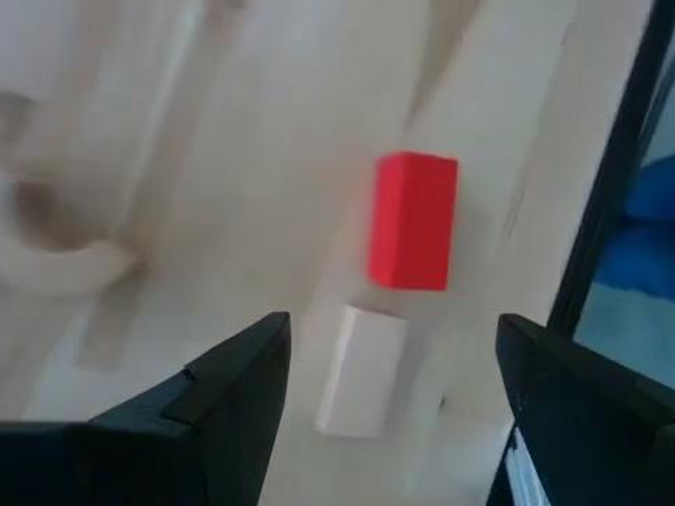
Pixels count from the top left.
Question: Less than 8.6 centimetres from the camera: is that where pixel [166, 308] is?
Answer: Nope

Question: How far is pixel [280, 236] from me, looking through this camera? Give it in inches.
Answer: 8.4 inches

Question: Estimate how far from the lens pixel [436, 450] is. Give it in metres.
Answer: 0.248 metres

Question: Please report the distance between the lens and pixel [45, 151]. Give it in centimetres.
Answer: 18.5 centimetres

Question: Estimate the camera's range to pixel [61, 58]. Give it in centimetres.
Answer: 18.4 centimetres

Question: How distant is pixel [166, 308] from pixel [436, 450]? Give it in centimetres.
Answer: 16.1 centimetres

